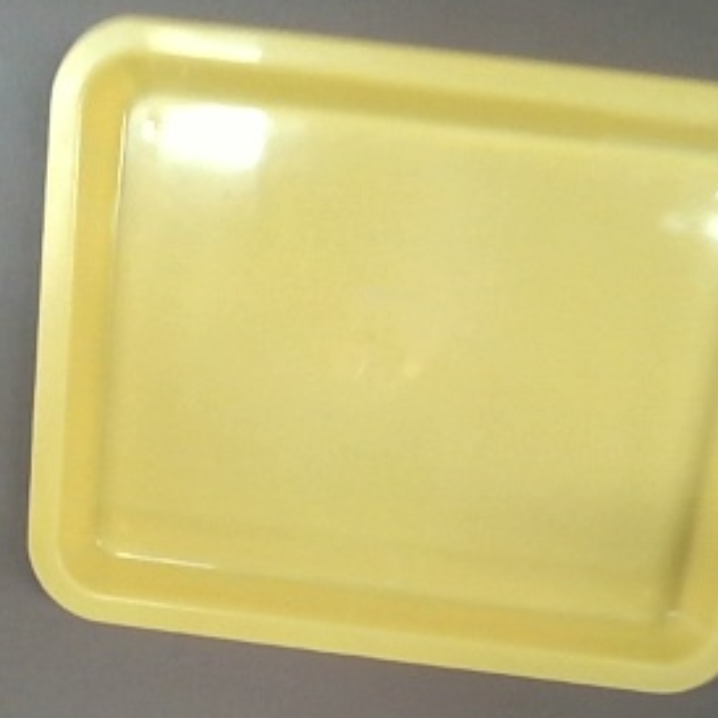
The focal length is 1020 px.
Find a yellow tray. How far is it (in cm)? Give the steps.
Position in the image: (431, 368)
Edges: (386, 659), (459, 53)
Size in pixels = sqrt((459 - 386)**2 + (659 - 53)**2) = 610 px
Real size ~ 26.8 cm
Distance = focal length * real size / size in pixels = 1020 * 26.8 / 610 = 44.8 cm
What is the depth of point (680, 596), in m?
0.49
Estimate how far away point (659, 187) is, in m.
0.45
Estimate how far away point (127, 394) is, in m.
0.48
